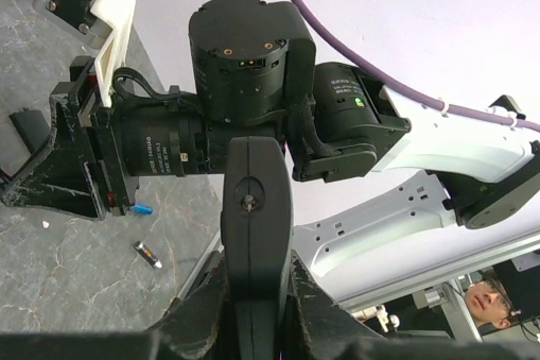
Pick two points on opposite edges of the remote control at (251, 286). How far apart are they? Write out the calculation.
Actual span ~ 1.1 cm
Edge pixels: (229, 286), (286, 286)
Span in pixels = 286 - 229 = 57 px
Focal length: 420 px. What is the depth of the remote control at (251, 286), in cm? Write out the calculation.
Distance = focal length * actual span / span in pixels = 420 * 1.1 / 57 = 8.1 cm
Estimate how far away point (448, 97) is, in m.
0.78
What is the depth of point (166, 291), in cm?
49.1
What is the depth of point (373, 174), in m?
0.83
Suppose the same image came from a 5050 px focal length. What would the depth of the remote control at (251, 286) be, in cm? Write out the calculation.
Distance = focal length * actual span / span in pixels = 5050 * 1.1 / 57 = 97.5 cm
